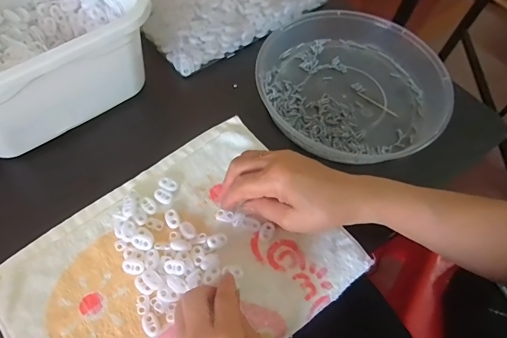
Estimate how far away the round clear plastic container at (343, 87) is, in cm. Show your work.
Edges: (256, 87), (452, 87)
Real size ≈ 24.8 cm
Size in pixels = 452 - 256 = 196 px
Focal length ≈ 360 px
Distance = focal length * real size / size in pixels = 360 * 24.8 / 196 = 45.6 cm
